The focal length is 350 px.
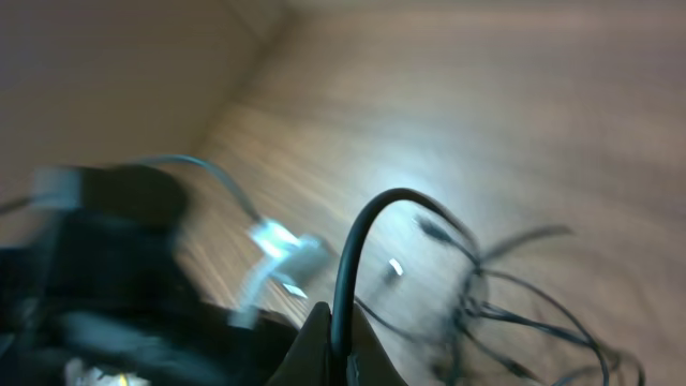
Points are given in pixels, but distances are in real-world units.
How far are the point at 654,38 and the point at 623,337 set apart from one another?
30.6 cm

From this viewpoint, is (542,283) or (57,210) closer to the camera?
(57,210)

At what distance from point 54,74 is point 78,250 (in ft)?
2.163

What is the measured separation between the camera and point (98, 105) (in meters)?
0.687

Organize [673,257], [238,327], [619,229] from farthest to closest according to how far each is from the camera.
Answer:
1. [619,229]
2. [673,257]
3. [238,327]

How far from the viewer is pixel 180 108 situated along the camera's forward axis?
2.587 ft

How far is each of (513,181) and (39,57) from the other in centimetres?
79.3

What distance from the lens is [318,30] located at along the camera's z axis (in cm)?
72.8

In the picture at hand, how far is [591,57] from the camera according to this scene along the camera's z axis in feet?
1.271

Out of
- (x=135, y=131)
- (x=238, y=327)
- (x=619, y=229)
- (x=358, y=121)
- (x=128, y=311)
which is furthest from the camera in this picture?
(x=135, y=131)

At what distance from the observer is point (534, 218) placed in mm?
353

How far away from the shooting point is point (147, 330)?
0.621 feet

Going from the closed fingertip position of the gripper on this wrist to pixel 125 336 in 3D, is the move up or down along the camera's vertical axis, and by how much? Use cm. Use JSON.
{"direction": "down", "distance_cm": 4.3}

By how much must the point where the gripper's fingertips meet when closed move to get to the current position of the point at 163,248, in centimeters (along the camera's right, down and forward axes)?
(-9.1, -0.6, 8.4)

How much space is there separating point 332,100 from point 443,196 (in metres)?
0.287

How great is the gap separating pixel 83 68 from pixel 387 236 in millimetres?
655

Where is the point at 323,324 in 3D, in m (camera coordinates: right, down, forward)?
(-0.004, 0.030, 0.078)

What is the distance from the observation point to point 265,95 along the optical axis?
739mm

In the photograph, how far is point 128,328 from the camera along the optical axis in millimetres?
186

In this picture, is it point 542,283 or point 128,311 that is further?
point 542,283

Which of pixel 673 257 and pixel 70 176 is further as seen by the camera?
pixel 673 257

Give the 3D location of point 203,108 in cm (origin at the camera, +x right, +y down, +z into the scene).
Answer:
(-32.4, -19.7, 82.1)

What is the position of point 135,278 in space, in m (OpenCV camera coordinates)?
(-0.106, 0.045, 0.179)

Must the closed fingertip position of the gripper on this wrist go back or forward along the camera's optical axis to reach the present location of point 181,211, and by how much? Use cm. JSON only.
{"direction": "forward", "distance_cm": 9.1}

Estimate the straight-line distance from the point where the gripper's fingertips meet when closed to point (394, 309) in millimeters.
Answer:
322

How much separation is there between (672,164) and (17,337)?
1.593ft

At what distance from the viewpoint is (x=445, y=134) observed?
45.4 cm
